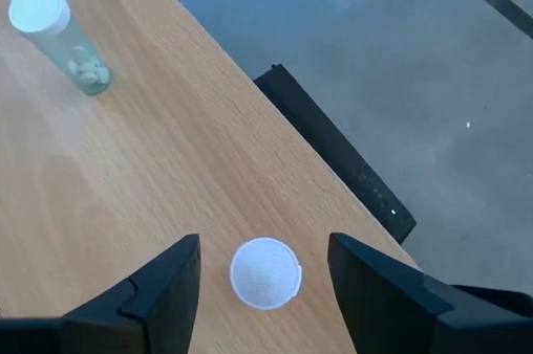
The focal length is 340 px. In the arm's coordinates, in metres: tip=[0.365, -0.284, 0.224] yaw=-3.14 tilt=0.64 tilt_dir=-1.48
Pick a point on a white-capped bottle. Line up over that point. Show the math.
White-capped bottle: at (264, 275)
Where the gripper would land: (269, 252)
Error right in the image ≈ -0.002 m
Error up in the image ≈ -0.009 m
Image right, in the arm's axes = (cos(yaw), sin(yaw)) = (cos(-3.14), sin(-3.14)) = (-1.000, -0.002)
Image up, in the arm's axes = (-sin(yaw), cos(yaw)) = (0.002, -1.000)
Move = error right * image right + error up * image up = -0.002 * (-1.000, -0.002) + (-0.009) * (0.002, -1.000) = (0.002, 0.009) m
Goal = tip + move = (0.365, -0.284) + (0.002, 0.009) = (0.367, -0.275) m
Length of the move = sqrt(0.002^2 + 0.009^2) = 0.009 m
Lined up before the move (within 0.02 m)? 0.009 < 0.02, so yes
